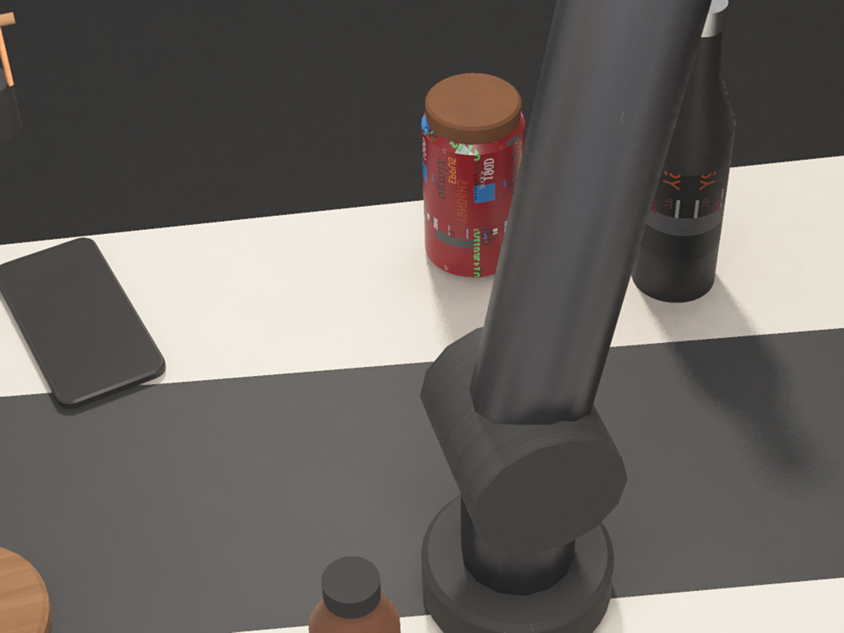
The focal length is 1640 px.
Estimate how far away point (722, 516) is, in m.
1.02
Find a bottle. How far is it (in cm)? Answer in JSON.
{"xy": [691, 182], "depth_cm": 109.0}
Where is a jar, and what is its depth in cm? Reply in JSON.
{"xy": [470, 171], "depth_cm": 111.4}
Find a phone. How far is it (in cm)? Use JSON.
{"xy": [79, 323], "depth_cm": 115.1}
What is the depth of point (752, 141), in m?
2.66
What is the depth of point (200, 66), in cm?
284.7
